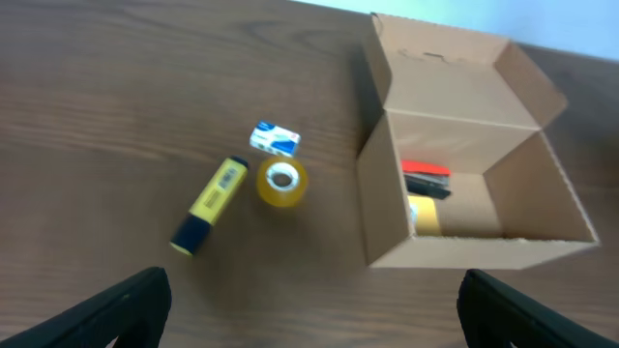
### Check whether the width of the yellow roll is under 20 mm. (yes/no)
no

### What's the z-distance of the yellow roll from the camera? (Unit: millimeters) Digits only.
364

